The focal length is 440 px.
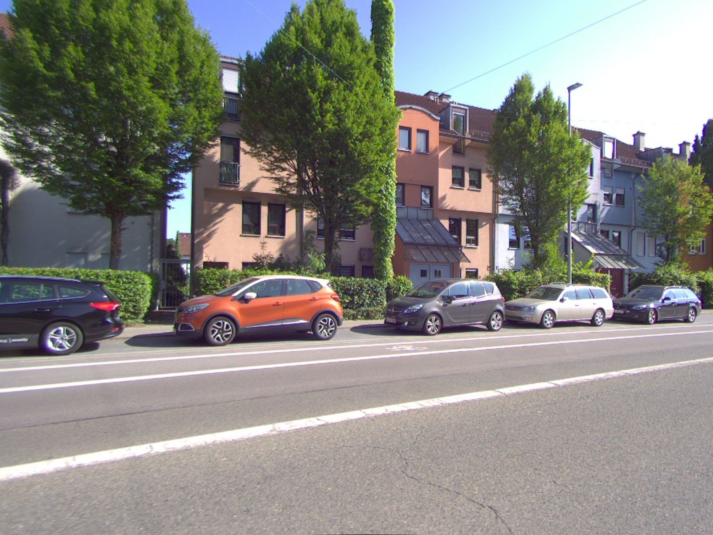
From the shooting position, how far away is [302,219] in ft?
68.6

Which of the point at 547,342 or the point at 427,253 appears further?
the point at 427,253

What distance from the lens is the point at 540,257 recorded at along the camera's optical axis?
69.6 feet

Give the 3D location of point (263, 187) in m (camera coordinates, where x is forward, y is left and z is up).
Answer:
(20.00, 4.22, 3.48)

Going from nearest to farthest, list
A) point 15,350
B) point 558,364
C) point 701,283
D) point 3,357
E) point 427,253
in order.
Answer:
point 558,364 < point 3,357 < point 15,350 < point 427,253 < point 701,283

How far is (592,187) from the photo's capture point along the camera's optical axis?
26.7 meters

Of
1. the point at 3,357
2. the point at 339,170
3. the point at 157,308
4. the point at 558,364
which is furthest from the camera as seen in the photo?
the point at 157,308

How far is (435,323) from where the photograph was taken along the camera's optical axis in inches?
500

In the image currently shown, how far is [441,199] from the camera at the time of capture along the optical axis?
23479 mm

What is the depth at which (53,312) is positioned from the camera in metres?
8.40

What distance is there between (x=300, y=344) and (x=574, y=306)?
10.7m

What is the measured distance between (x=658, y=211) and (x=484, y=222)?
10441 mm

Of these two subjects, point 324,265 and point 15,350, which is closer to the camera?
point 15,350

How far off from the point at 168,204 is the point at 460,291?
9863 millimetres

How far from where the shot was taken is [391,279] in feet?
54.9

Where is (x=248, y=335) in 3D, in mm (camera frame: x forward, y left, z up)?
(11156, 2709, -1659)

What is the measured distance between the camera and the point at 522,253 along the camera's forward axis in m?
25.9

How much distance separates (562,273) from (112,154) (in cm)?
1883

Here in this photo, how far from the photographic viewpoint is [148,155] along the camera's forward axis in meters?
14.3

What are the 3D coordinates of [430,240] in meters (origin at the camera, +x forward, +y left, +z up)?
(20.18, -3.42, 1.18)

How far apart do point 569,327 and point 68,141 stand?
1518cm

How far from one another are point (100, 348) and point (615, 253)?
25421 millimetres

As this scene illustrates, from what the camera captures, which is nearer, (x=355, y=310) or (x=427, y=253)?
(x=355, y=310)
